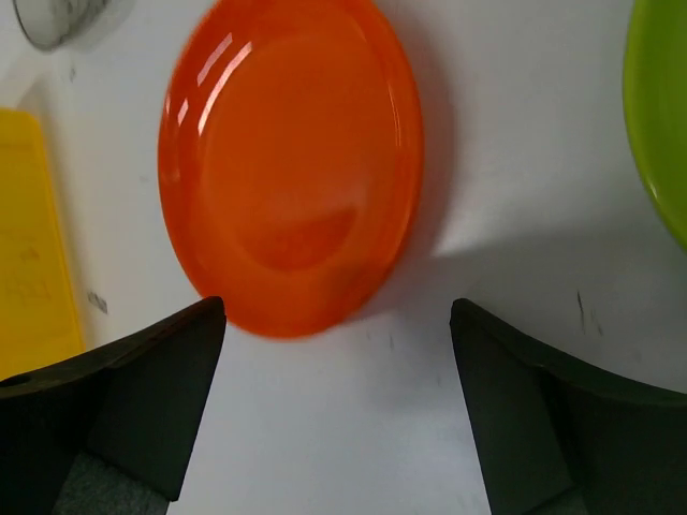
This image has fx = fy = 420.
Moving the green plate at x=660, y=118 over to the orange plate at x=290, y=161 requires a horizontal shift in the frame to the left.
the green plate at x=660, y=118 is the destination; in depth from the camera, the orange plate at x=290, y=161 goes closer
